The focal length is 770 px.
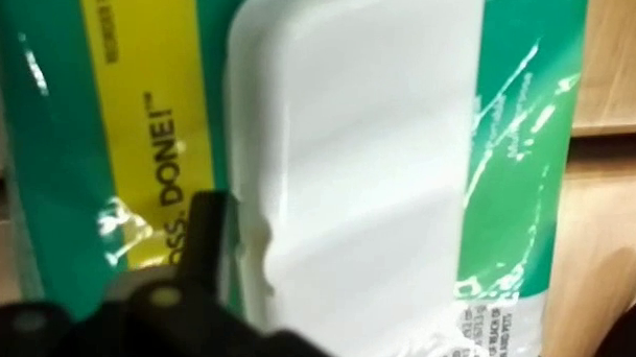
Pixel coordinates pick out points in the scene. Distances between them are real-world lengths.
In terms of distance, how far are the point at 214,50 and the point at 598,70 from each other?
0.501ft

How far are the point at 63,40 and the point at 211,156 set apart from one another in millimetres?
43

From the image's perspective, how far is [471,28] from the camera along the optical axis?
0.182 m

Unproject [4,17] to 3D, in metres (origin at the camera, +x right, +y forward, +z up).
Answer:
(-0.060, 0.145, 0.031)

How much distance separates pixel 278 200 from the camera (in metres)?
0.172

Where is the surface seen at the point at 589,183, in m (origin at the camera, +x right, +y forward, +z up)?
(0.100, 0.285, -0.002)

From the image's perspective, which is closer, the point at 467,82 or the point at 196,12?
the point at 196,12

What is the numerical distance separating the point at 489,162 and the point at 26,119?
121 millimetres

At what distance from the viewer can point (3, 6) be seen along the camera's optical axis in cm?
14.4

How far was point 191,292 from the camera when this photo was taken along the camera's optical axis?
11.6 cm

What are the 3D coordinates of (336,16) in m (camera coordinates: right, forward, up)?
(0.004, 0.159, 0.034)

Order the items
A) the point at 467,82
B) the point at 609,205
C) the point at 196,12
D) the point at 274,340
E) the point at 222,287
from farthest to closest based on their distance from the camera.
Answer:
the point at 609,205, the point at 467,82, the point at 196,12, the point at 222,287, the point at 274,340

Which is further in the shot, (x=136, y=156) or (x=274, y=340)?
(x=136, y=156)

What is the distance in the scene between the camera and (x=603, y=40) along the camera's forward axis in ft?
0.838

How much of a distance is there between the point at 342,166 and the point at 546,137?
0.074m

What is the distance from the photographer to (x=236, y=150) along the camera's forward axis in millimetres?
173

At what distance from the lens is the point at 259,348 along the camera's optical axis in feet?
0.316

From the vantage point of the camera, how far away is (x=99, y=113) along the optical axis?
16.1 centimetres

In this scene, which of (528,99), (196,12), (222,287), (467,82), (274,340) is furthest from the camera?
(528,99)

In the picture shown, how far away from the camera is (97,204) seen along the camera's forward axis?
0.171m

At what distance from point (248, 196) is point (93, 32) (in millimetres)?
50

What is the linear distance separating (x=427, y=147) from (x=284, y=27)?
0.055m
